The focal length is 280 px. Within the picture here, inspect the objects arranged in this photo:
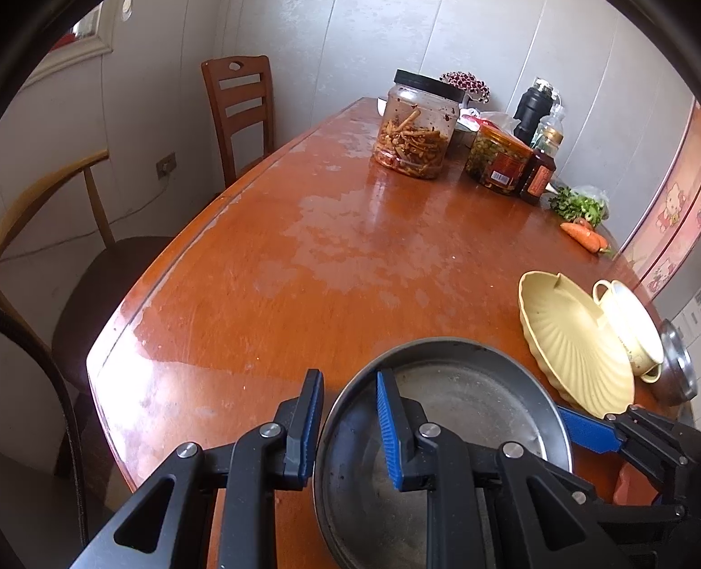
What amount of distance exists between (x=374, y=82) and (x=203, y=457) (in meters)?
1.237

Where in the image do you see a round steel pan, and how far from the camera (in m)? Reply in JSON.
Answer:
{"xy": [467, 419], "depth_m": 0.126}

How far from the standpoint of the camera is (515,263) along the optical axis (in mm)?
252

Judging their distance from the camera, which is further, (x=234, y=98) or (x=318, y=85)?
(x=318, y=85)

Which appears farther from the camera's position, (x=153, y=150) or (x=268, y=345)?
(x=153, y=150)

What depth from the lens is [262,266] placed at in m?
0.180

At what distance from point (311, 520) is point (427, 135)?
0.376 m

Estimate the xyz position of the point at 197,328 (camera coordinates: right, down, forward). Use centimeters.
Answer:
(-8.6, 2.3, 13.8)

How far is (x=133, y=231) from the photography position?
2.565ft

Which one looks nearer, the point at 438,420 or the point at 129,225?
the point at 438,420

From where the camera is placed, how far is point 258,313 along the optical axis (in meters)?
0.154

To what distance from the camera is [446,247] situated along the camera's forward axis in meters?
0.239

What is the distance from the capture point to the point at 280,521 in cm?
8.1

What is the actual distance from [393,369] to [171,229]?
124.7 centimetres

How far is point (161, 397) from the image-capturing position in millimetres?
106

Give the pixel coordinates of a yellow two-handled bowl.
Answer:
[629,325]

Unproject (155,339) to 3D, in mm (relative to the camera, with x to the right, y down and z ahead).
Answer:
(-110, 29, 126)

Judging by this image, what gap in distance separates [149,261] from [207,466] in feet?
2.237

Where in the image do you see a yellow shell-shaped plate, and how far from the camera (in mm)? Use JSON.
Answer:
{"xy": [575, 347], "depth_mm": 178}

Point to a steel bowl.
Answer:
(679,365)

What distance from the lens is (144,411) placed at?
3.85 inches

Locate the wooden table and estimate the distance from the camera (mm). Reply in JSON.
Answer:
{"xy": [309, 261], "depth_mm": 191}
